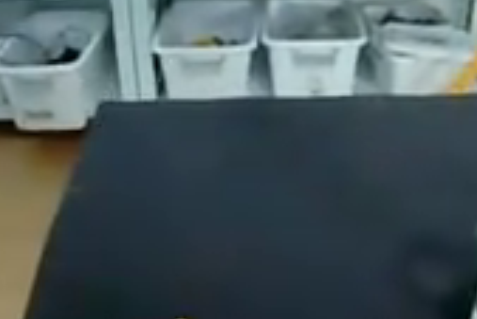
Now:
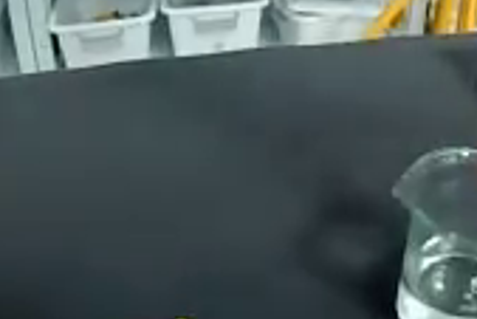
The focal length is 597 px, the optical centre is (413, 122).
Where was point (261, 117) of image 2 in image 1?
[362, 156]
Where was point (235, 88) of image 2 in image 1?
[333, 125]
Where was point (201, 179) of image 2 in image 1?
[308, 206]
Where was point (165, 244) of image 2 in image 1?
[274, 258]
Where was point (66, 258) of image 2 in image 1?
[186, 262]
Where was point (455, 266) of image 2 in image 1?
out of view
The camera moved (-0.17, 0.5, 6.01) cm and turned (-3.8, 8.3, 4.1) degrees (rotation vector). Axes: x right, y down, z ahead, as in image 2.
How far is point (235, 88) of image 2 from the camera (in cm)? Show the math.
In image 1: (333, 125)
Lens distortion: too large to triangulate
Depth ≈ 44.8 cm
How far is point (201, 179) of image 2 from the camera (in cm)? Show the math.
In image 1: (308, 206)
Lens distortion: too large to triangulate
Depth ≈ 35.7 cm
